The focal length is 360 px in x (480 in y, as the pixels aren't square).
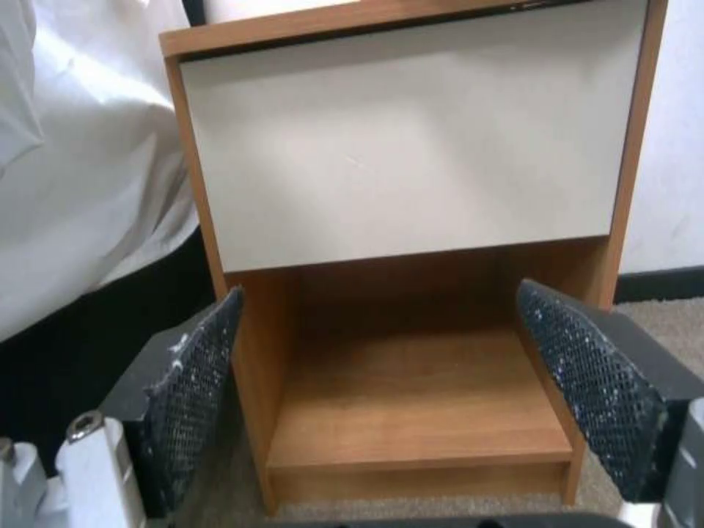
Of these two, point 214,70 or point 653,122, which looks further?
point 653,122

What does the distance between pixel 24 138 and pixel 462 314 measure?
23.23 inches

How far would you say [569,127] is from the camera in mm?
302

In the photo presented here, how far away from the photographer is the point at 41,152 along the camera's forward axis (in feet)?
0.782

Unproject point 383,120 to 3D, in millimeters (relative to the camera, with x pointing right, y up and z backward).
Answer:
(26, 97, -306)

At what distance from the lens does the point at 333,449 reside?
0.462 m

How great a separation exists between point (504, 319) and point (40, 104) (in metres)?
0.616

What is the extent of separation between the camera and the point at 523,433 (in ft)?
1.463

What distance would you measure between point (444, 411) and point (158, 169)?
0.419m

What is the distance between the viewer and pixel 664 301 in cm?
69.2

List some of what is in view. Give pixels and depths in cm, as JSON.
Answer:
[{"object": "table", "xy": [411, 147], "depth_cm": 31.3}]

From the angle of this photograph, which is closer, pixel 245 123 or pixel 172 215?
pixel 245 123

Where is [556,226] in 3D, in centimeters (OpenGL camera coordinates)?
(19.2, 3.1, -33.3)

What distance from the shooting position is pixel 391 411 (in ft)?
1.636

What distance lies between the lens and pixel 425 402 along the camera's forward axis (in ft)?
1.650

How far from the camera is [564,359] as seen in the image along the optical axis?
102 millimetres

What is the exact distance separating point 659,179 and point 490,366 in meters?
0.438
